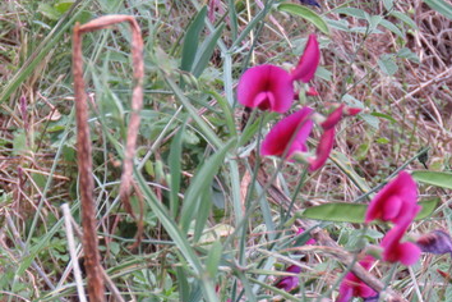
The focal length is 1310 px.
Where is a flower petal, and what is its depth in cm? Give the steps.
Pixel: (266, 88)
Opposite edges: (238, 83), (294, 92)
Span in pixels = sqrt((294 - 238)^2 + (92 - 83)^2) = 57 px
True span: about 2.8 cm
Distance from the camera = focal length * true span / span in pixels = 1310 * 2.8 / 57 = 64.4 cm
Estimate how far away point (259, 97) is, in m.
0.65
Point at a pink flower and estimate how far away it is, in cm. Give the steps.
Pixel: (399, 246)
Opposite edges: (396, 261), (413, 206)
Span in pixels = sqrt((413 - 396)^2 + (261 - 206)^2) = 58 px
True span: about 2.6 cm
Distance from the camera = focal length * true span / span in pixels = 1310 * 2.6 / 58 = 58.7 cm
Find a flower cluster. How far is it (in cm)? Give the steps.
Pixel: (281, 100)
Opposite edges: (270, 64), (319, 168)
Span in pixels = sqrt((319 - 270)^2 + (168 - 64)^2) = 115 px
True span: about 5.6 cm
Distance from the camera = focal length * true span / span in pixels = 1310 * 5.6 / 115 = 63.8 cm
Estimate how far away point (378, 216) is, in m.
0.60
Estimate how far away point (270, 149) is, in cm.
63.3
